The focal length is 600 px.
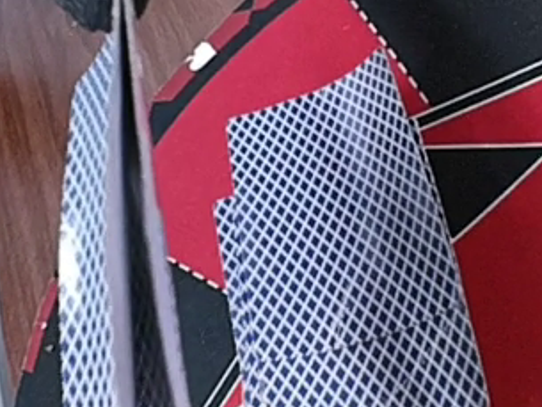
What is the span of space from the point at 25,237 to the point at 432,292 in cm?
20.3

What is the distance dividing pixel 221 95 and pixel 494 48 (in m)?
0.110

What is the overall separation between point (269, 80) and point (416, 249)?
0.329 ft

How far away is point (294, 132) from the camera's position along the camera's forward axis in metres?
0.195

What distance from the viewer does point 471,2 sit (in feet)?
0.653

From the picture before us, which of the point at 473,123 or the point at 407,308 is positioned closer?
the point at 407,308

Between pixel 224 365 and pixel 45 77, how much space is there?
8.19 inches

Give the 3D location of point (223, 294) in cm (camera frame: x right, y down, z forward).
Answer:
(-1.6, 3.2, 20.9)

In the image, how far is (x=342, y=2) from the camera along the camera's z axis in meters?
0.228

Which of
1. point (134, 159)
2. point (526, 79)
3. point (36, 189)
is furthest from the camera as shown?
point (36, 189)

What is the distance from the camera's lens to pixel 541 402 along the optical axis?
0.482ft

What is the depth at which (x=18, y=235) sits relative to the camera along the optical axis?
28.2cm

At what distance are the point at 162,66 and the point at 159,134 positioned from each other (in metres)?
0.039

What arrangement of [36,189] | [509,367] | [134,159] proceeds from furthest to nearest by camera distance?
[36,189] → [509,367] → [134,159]

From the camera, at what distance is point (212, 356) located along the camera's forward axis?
7.95 inches

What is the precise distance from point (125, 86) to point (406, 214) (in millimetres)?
93

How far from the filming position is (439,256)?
16.1cm

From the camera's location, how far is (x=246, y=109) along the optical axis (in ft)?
0.767

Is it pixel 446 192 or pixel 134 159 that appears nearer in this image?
pixel 134 159

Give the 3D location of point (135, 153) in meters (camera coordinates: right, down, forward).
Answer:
(-0.025, -0.009, 0.109)

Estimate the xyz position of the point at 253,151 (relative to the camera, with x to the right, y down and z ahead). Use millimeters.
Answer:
(-6, -17, 198)

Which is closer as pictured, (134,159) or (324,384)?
(134,159)

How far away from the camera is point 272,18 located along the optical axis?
24.4 centimetres
